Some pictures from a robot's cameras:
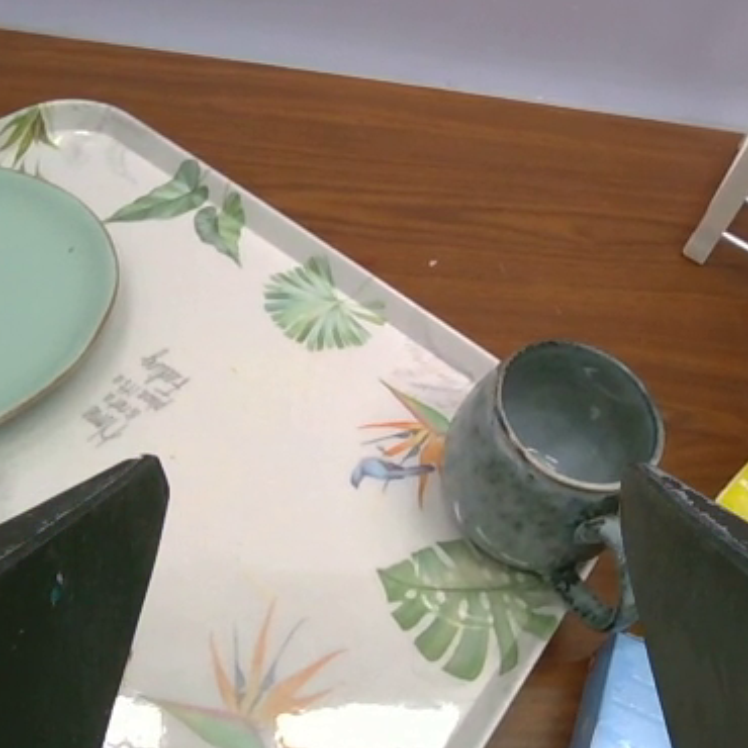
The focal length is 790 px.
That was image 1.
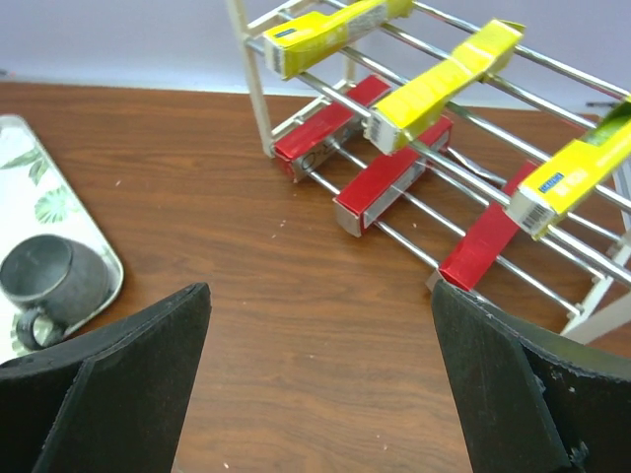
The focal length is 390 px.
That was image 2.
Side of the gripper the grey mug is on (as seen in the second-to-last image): right
